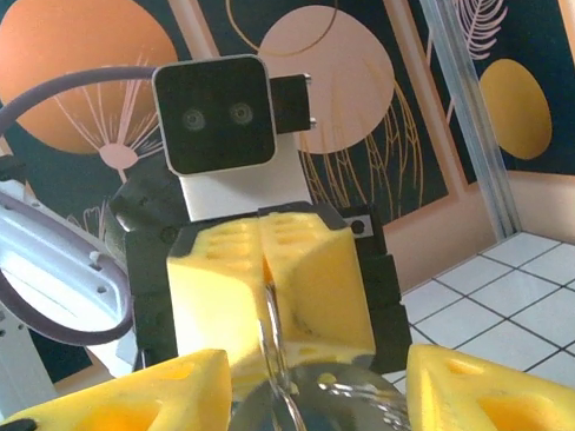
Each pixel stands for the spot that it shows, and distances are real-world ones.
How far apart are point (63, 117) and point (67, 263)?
49.3 cm

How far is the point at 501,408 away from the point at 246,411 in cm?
5.6

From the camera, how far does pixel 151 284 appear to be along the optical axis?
0.173 m

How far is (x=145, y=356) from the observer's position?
17.4 cm

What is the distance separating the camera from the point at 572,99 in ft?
2.128

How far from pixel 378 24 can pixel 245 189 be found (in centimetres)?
73.2

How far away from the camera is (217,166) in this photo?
17.8 centimetres

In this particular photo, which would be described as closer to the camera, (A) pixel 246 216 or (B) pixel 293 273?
(B) pixel 293 273

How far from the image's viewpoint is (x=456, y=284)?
779mm

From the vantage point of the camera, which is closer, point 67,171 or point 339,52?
point 67,171

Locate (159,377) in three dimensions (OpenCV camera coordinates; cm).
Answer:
(-2.1, 2.7, 7.9)

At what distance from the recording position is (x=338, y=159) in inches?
32.70

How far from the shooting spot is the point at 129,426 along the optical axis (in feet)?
0.245

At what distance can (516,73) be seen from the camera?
2.391ft

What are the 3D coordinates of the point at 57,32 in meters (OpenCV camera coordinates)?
(-0.347, -0.277, 0.703)

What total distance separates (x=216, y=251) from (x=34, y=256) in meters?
0.239

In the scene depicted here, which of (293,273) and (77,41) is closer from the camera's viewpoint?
(293,273)

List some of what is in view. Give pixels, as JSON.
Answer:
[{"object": "keyring", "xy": [275, 337]}]
